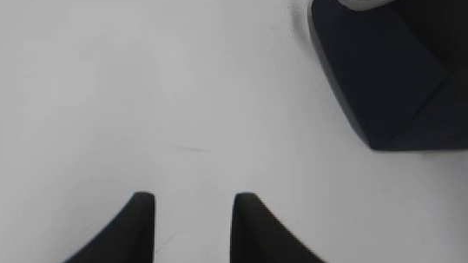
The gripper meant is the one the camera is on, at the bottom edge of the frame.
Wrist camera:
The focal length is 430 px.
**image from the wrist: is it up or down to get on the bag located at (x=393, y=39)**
up

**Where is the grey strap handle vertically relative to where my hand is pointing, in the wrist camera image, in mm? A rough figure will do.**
47mm up

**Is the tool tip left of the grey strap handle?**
yes

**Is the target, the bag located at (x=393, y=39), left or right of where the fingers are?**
right

